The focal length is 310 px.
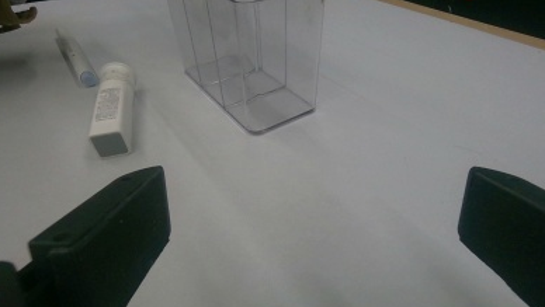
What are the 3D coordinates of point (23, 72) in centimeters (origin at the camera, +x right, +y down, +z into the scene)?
(-23.1, -7.5, 28.7)

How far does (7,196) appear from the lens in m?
0.173

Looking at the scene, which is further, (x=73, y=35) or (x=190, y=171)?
(x=73, y=35)

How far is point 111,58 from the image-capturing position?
0.311m

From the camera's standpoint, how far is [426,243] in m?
0.147

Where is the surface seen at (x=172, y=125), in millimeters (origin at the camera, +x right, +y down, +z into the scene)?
(-73, -20, 223)

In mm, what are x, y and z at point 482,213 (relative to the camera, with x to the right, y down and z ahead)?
(56, 16, 80)

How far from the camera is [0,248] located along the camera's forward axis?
0.485ft

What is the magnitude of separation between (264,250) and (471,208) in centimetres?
9.1

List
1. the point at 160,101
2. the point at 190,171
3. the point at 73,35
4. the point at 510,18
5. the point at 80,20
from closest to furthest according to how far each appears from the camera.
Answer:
the point at 190,171 < the point at 160,101 < the point at 73,35 < the point at 80,20 < the point at 510,18

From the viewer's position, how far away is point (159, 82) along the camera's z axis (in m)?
0.274

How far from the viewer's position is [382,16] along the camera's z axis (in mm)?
399

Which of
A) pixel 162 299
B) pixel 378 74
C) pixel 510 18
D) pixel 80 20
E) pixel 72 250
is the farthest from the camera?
pixel 510 18

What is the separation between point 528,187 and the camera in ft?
0.242

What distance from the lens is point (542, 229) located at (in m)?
0.065

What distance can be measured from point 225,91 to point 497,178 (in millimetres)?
175

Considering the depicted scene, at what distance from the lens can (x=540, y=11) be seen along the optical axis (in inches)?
55.88

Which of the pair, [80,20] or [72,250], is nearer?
[72,250]

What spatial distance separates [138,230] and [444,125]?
22.3 cm

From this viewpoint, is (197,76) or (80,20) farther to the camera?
(80,20)

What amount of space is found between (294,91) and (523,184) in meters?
0.153

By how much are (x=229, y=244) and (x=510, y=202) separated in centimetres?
11.4
